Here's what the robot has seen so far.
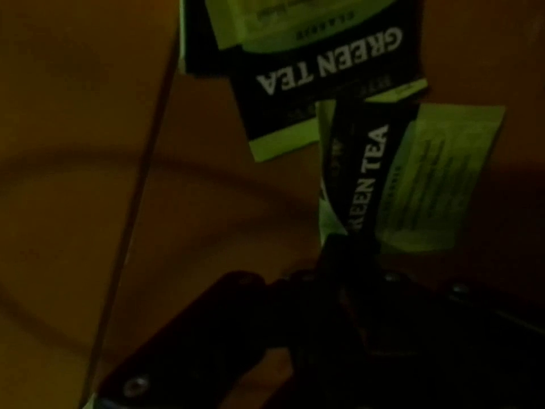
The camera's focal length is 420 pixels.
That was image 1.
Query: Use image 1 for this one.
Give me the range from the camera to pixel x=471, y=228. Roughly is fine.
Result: 0.19 m
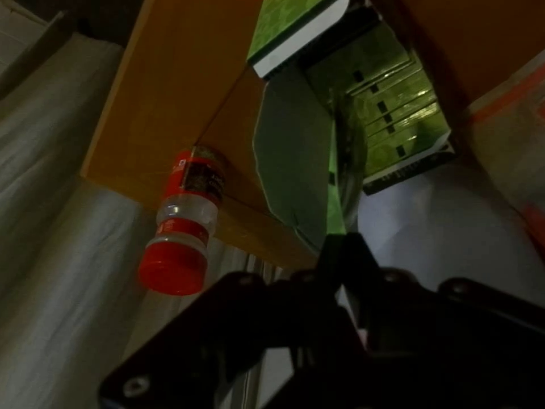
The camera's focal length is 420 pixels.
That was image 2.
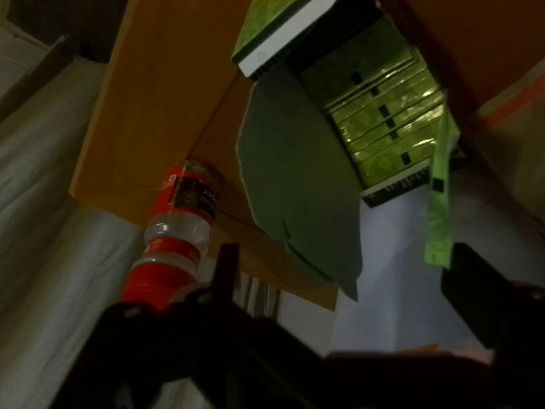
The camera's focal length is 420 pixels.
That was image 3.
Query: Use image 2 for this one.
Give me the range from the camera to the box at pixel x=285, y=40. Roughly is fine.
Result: 0.22 m
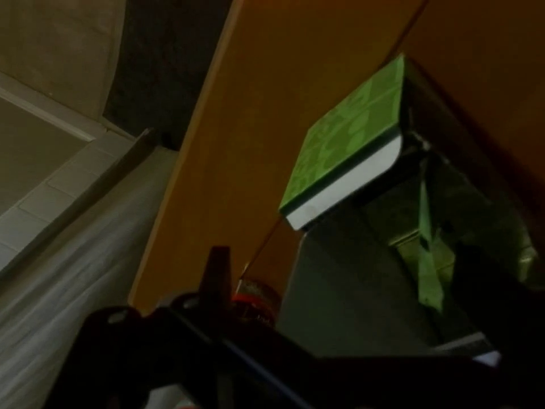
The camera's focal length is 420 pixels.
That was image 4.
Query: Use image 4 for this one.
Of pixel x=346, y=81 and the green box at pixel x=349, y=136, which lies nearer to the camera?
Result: the green box at pixel x=349, y=136
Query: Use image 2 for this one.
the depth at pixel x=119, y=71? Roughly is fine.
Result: 0.34 m
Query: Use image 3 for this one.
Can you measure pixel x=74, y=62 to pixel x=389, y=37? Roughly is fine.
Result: 1.25 m
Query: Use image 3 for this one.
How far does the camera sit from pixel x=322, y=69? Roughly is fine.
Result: 0.26 m
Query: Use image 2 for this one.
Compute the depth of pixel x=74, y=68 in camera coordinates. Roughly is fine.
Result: 1.19 m
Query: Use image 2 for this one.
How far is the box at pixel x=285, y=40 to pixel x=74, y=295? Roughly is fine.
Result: 0.75 m
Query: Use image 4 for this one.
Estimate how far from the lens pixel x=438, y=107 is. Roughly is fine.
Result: 0.20 m
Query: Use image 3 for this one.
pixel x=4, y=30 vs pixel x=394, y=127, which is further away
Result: pixel x=4, y=30
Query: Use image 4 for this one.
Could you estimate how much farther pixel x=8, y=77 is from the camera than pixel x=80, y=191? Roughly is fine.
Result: 0.20 m
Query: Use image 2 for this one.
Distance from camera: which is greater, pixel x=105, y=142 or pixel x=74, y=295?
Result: pixel x=74, y=295
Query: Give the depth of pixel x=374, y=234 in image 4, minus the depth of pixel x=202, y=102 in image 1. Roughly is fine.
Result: 0.10 m
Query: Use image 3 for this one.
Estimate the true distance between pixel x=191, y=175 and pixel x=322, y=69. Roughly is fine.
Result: 0.15 m
